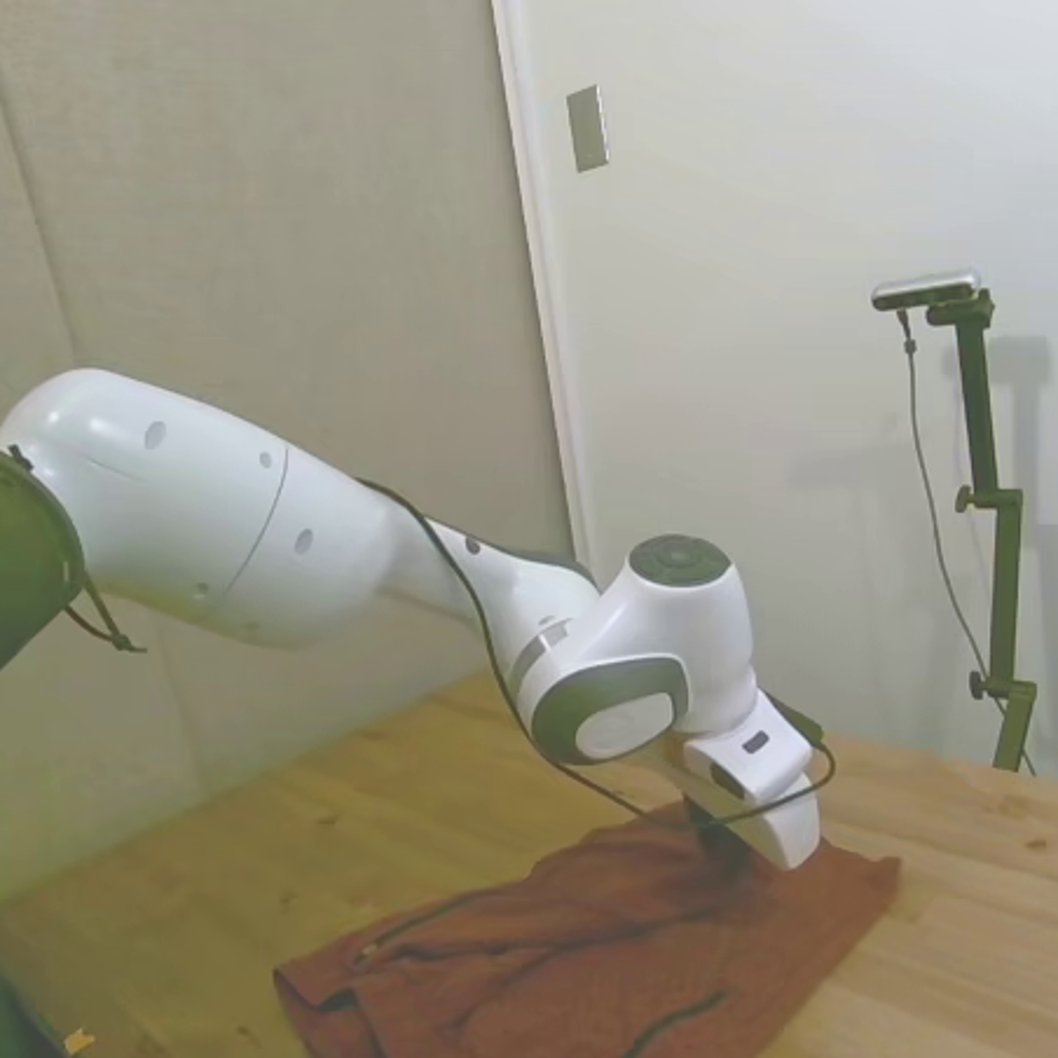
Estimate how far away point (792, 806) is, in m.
0.670
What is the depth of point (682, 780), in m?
0.767
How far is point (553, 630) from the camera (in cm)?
63.0
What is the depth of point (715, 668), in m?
0.634
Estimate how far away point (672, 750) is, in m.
0.689
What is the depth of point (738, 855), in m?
0.772
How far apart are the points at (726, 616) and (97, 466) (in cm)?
37.6
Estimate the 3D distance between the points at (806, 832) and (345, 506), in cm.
41.1
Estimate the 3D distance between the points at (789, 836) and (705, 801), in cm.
9.6
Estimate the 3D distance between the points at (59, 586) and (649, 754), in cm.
50.6
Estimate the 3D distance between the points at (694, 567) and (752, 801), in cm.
17.6
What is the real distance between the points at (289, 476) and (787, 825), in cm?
42.0
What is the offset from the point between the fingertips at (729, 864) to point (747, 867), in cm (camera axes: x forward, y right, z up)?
-2.2, 1.4, 0.5
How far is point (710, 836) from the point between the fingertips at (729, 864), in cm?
3.9
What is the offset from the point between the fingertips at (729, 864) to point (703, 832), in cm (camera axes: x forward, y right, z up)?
-2.0, -2.4, 3.5
